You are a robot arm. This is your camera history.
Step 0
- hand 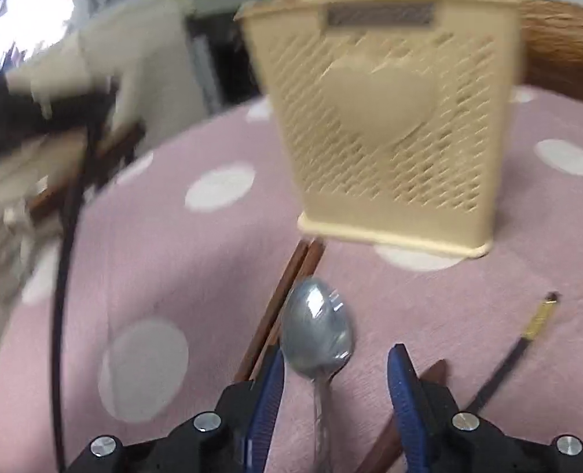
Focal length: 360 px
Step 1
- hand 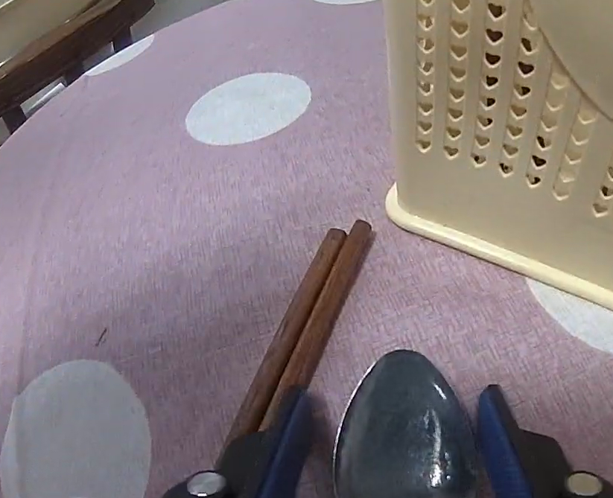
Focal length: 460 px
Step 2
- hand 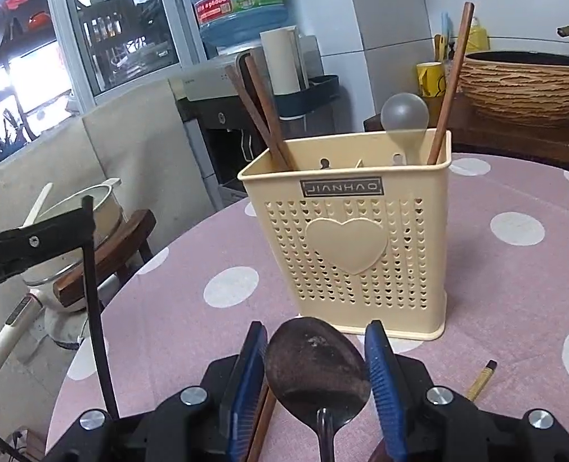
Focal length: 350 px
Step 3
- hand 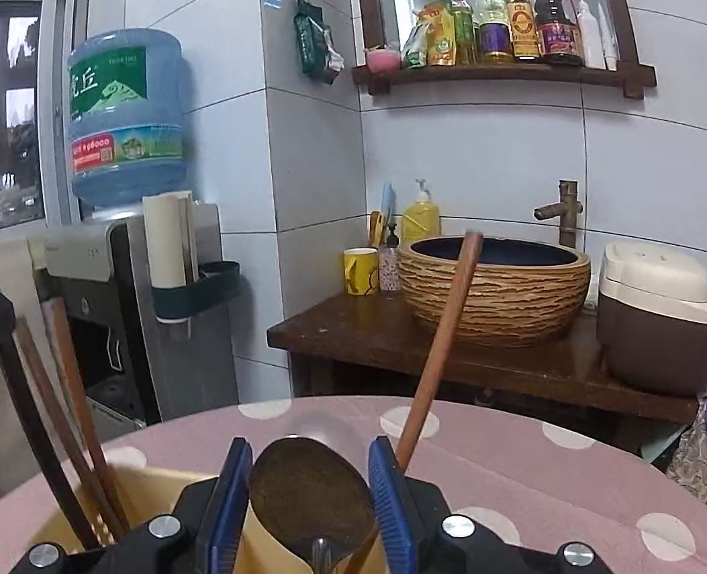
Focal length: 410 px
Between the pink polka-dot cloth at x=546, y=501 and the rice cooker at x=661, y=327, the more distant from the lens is the rice cooker.
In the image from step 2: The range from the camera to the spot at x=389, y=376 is 3.3 inches.
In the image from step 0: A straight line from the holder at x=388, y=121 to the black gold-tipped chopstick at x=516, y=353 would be 5.3 inches long.
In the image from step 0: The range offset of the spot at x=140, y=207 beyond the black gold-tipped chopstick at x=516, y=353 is 8.0 inches.
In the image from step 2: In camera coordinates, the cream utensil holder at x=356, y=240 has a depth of 9.1 inches.
